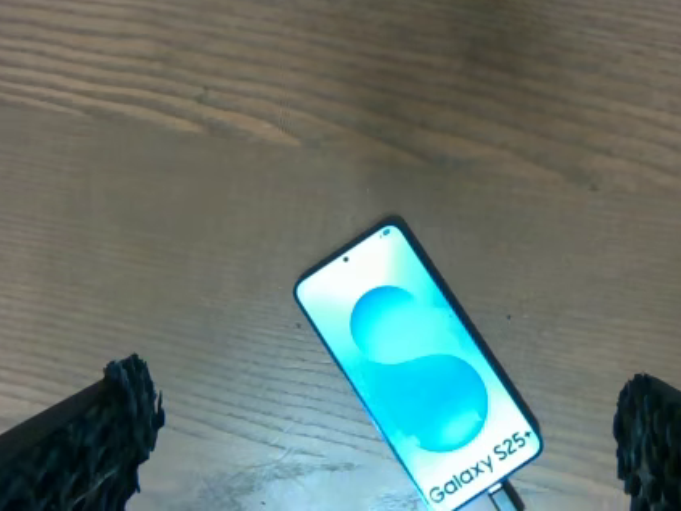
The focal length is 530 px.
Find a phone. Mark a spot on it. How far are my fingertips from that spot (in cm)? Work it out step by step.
Where the fingertips would meet: pixel (380, 407), depth ≈ 9.5 cm
Phone: pixel (443, 405), depth ≈ 29.6 cm
Ahead = object depth - fingertip depth = 29.6 - 9.5 = 20.1 cm
Right of the fingertips ≈ 3.4 cm
Down from the fingertips ≈ 7.0 cm
Distance = sqrt(ahead^2 + right^2 + down^2) = sqrt(20.1^2 + 3.4^2 + 7.0^2) = 21.6 cm
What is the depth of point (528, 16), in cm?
32.6
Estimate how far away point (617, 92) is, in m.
0.320
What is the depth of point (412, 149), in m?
0.319
